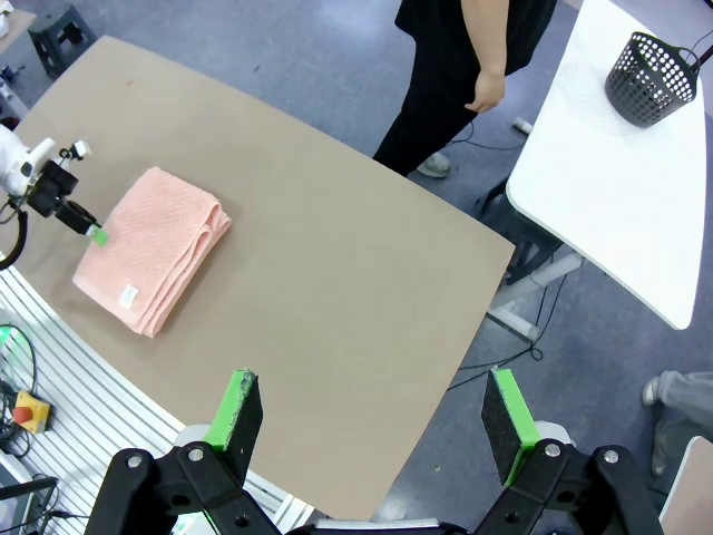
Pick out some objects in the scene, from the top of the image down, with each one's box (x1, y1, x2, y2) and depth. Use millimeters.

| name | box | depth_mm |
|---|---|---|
| dark gray plastic stool | [28, 3, 97, 78] | 1660 |
| black mesh basket | [605, 32, 701, 127] | 733 |
| pink folded towel | [72, 167, 231, 338] | 630 |
| dark gray plastic stool | [473, 179, 563, 284] | 1452 |

